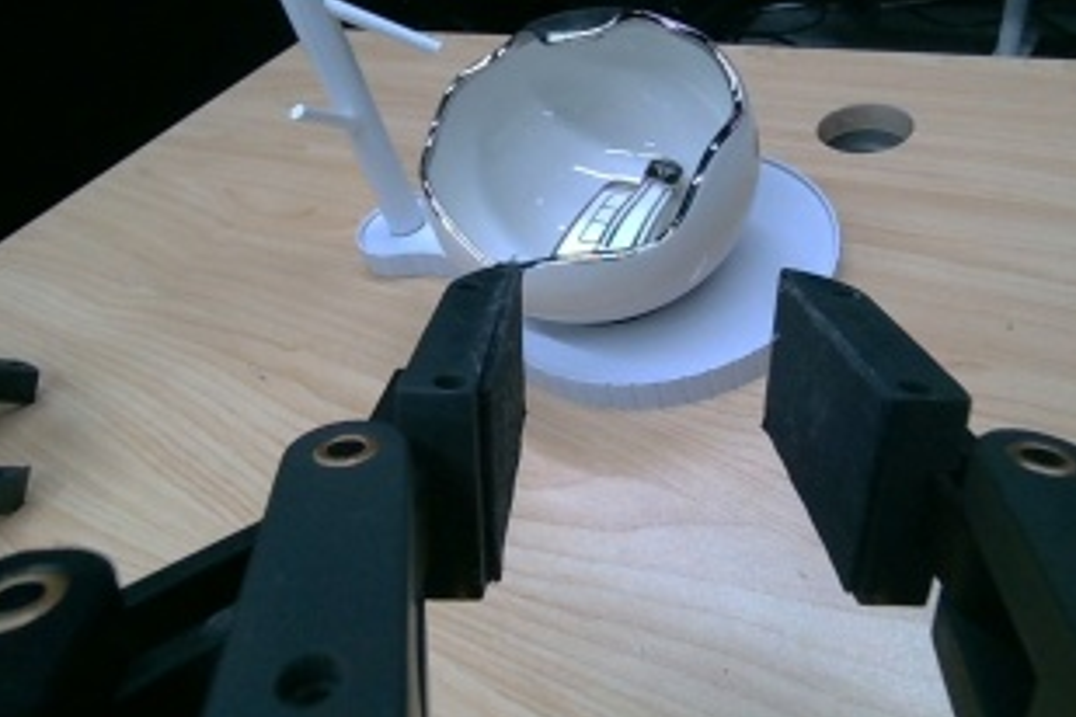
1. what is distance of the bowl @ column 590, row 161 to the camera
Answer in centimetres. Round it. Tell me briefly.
36cm from the camera.
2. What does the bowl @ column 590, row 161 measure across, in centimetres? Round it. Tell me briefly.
I'd estimate 13cm.
